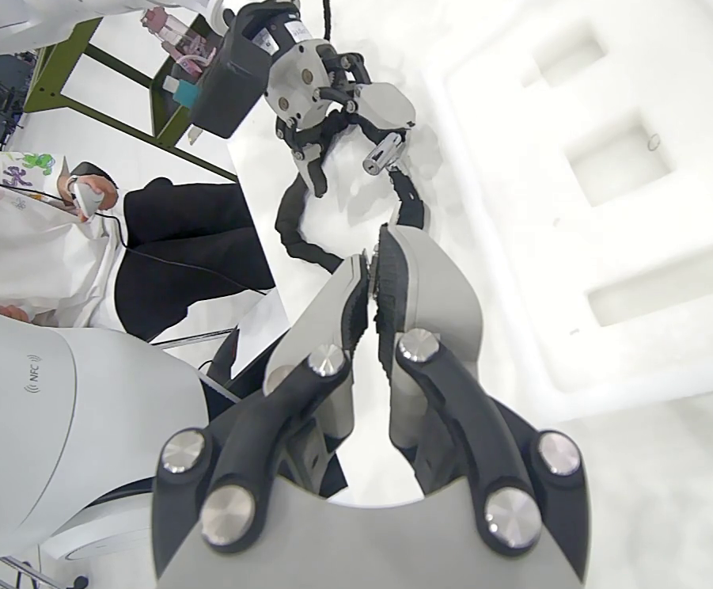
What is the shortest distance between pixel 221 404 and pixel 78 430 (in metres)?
0.402

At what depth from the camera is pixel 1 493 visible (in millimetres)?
322

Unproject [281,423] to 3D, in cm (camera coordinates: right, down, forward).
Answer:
(-1.6, 2.5, 7.8)

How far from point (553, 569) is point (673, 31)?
0.984 ft

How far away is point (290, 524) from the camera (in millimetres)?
63

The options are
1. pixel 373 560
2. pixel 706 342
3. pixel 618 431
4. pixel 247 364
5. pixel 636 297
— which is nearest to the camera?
pixel 373 560

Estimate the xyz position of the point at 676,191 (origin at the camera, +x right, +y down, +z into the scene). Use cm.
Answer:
(18.3, -5.8, 19.5)

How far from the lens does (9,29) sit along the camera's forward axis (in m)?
0.331

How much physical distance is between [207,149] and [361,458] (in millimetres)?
1999

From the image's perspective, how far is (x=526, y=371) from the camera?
0.766ft

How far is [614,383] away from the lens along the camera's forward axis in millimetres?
202

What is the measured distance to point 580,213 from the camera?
9.01 inches

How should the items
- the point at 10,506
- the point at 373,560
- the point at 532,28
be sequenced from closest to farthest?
1. the point at 373,560
2. the point at 532,28
3. the point at 10,506

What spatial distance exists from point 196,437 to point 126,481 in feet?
1.364

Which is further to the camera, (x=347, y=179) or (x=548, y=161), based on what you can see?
(x=347, y=179)

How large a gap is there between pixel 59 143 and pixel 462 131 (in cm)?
464.1

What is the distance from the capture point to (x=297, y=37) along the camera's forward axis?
0.969ft

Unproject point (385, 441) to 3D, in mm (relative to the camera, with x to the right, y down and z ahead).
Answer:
(22, 129, 345)

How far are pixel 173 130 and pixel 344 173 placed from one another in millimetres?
966

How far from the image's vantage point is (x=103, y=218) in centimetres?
88.0

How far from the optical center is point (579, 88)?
23.5cm

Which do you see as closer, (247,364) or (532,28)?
(532,28)

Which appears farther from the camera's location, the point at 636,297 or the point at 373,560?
the point at 636,297
